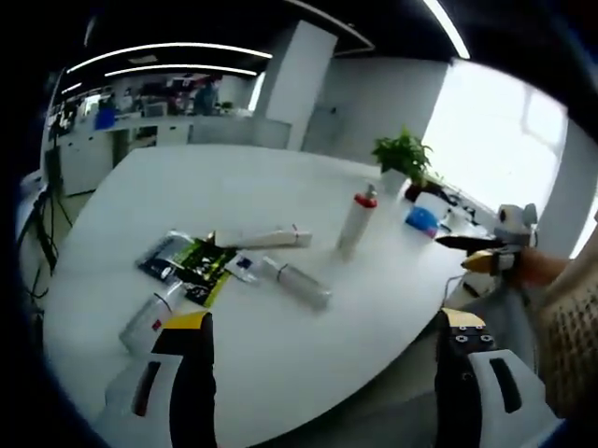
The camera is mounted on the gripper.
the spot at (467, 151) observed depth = 64 inches.
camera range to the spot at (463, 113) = 60 inches.
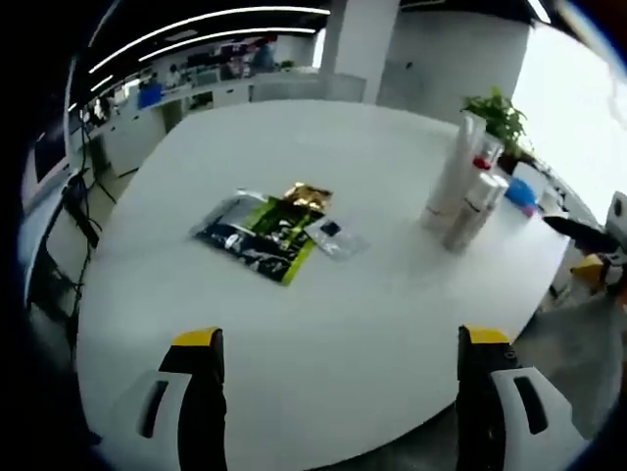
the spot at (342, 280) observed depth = 9 inches.
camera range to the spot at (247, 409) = 5 inches.
